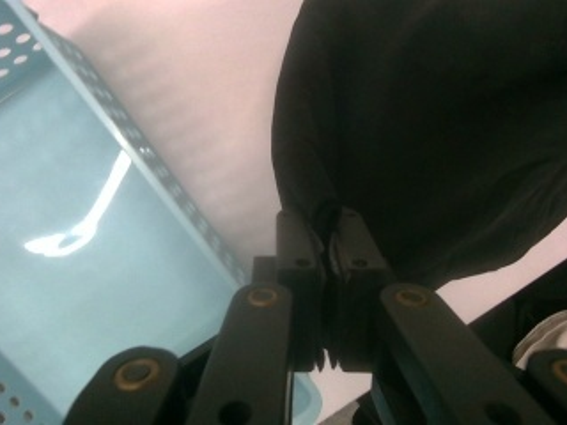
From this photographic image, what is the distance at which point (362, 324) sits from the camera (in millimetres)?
81

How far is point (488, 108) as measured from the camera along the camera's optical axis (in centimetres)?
27.4

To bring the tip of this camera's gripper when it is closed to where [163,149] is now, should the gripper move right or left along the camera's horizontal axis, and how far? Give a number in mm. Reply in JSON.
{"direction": "left", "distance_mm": 95}

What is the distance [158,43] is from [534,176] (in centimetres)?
27.8

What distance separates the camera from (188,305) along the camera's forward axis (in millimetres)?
297

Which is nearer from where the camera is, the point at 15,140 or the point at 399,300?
the point at 399,300

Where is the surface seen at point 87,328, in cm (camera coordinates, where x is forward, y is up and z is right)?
(29.3, -9.0, -15.1)

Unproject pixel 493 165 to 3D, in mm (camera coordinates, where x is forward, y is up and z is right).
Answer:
(271, 33, 147)

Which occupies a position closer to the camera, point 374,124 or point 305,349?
point 305,349

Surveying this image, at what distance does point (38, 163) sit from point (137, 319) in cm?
13.5

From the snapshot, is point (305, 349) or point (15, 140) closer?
point (305, 349)

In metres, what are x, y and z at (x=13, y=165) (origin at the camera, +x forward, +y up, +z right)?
(0.267, 0.033, -0.191)

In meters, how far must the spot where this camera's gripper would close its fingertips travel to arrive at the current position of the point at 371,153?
0.169

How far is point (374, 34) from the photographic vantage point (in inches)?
10.31

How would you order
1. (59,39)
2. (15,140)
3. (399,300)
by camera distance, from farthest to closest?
(15,140), (59,39), (399,300)

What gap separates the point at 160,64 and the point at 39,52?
0.073 meters

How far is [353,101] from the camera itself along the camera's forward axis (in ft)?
0.859

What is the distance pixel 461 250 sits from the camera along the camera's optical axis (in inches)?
10.89

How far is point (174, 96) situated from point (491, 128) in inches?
8.89

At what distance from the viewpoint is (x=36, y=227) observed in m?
0.276

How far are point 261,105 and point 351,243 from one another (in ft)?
0.684

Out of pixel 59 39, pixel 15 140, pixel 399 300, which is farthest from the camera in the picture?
pixel 15 140

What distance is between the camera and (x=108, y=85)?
265 millimetres

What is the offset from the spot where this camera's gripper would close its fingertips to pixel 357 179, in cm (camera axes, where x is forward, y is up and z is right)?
(15.5, 3.0, 4.3)

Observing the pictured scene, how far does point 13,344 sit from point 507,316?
21.14 inches

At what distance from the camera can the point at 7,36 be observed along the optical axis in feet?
0.686

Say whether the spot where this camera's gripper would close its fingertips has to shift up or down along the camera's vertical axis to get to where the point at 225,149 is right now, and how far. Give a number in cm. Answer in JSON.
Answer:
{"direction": "up", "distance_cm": 5.4}
